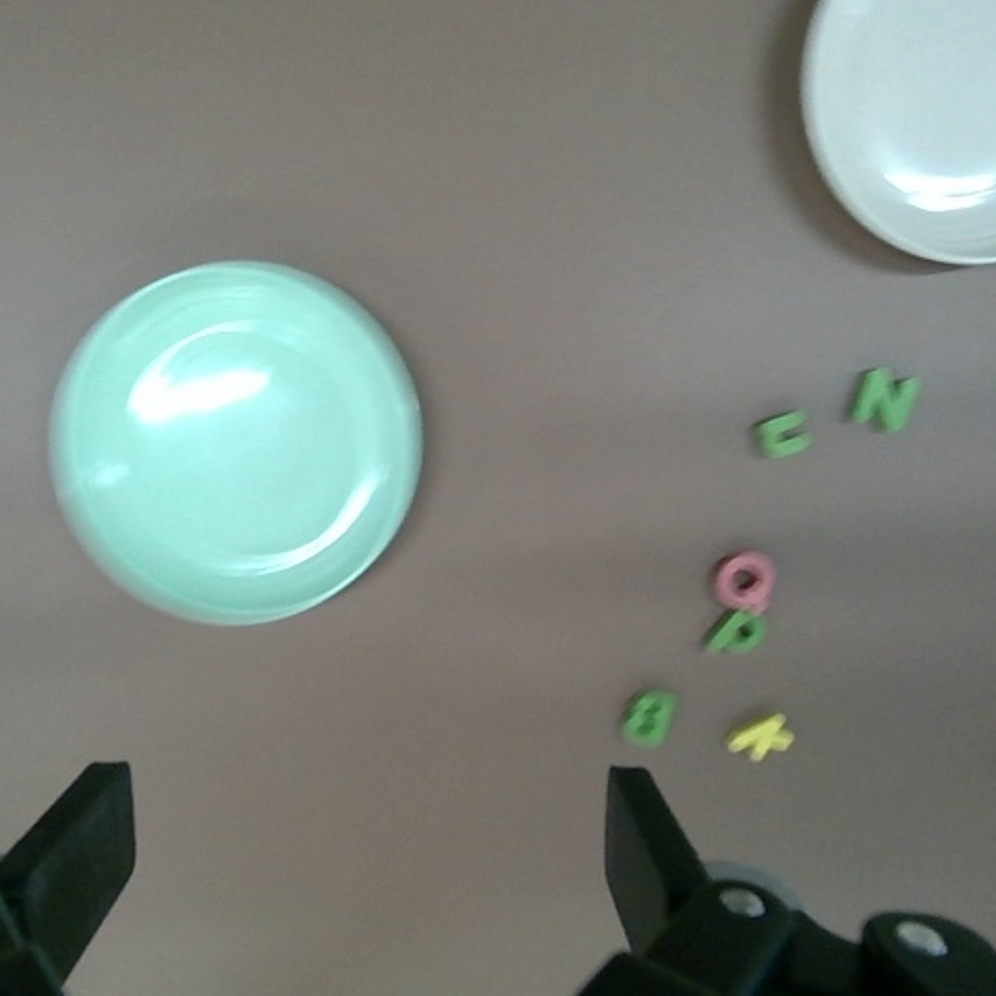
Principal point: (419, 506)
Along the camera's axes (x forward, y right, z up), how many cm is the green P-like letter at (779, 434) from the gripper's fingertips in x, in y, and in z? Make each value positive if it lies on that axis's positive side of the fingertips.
(31.0, 22.3, 10.5)
